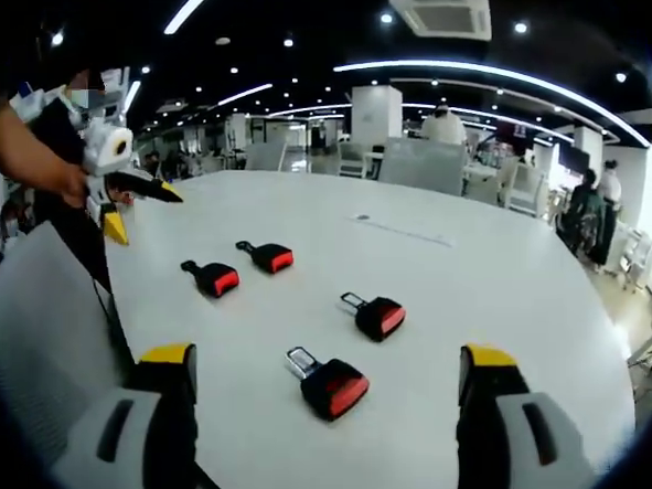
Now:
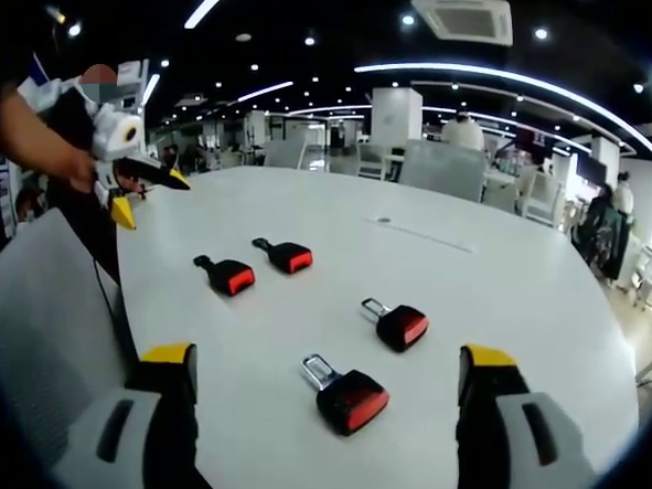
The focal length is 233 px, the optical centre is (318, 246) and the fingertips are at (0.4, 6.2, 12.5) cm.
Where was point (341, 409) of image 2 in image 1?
[322, 396]
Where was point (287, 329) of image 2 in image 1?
[271, 325]
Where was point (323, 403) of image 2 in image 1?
[307, 391]
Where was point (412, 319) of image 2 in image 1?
[388, 309]
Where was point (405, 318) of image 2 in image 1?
[382, 309]
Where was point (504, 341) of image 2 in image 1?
[489, 333]
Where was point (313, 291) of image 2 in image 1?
[295, 289]
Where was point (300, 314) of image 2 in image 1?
[283, 310]
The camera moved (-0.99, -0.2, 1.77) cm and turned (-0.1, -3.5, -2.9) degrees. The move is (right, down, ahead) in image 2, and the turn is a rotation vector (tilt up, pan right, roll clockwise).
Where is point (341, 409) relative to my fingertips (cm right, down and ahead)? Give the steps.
In image 1: (322, 396)
Lens distortion: too large to triangulate
Estimated depth ≈ 14.7 cm
Right of the camera ≈ 1.8 cm
Down from the camera ≈ 12.6 cm
Offset = (right, down, depth) - fingertips = (1.8, 12.6, 14.7) - (0.4, 6.2, 12.5) = (1.4, 6.4, 2.2) cm
Between the fingers? no
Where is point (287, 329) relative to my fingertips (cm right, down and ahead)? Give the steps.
In image 1: (271, 325)
Lens distortion: small
With the camera's turn undone = (271, 325) rotated by (0.1, 3.5, 2.9) degrees = (282, 322)
Disparity in y = 322 - 329 = -7 px, too small to triangulate
Estimated depth ≈ 26.2 cm
Right of the camera ≈ -3.7 cm
Down from the camera ≈ 9.8 cm
Offset = (right, down, depth) - fingertips = (-3.7, 9.8, 26.2) - (0.4, 6.2, 12.5) = (-4.1, 3.6, 13.7) cm
Between the fingers? no
